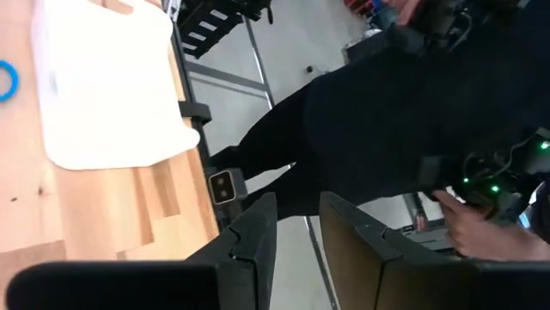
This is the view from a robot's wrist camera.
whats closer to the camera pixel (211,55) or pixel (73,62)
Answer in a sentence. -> Between pixel (211,55) and pixel (73,62), the lens is nearest to pixel (73,62).
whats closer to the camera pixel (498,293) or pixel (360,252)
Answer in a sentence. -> Between pixel (498,293) and pixel (360,252), the lens is nearest to pixel (498,293).
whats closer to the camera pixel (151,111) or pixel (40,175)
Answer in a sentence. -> Between pixel (151,111) and pixel (40,175), the lens is nearest to pixel (40,175).
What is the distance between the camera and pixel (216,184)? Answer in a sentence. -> As far as I can tell, pixel (216,184) is 406 millimeters from the camera.
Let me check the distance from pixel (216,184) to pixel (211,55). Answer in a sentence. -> Pixel (216,184) and pixel (211,55) sit about 1715 millimeters from each other.
